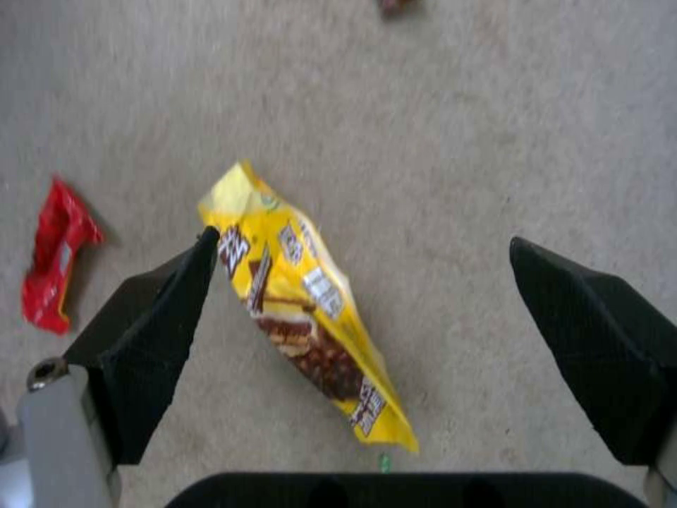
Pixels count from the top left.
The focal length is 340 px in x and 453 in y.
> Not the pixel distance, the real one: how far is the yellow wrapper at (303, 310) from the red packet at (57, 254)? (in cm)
15.1 centimeters
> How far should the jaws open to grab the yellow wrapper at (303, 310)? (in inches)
2.5 inches
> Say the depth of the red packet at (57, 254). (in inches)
8.0 inches
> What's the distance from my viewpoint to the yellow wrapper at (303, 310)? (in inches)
9.3 inches
